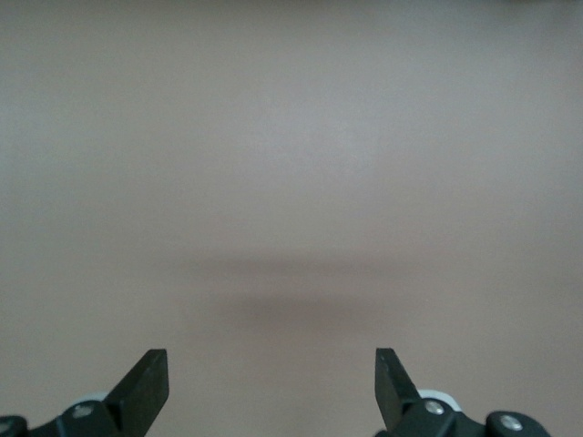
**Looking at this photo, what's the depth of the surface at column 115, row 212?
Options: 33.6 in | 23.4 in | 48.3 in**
23.4 in

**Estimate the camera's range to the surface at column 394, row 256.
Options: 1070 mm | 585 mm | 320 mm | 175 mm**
585 mm

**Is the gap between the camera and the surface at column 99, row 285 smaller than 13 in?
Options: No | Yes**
No

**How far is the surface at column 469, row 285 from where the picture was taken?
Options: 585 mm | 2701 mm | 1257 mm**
585 mm

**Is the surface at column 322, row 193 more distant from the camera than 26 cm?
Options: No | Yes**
Yes

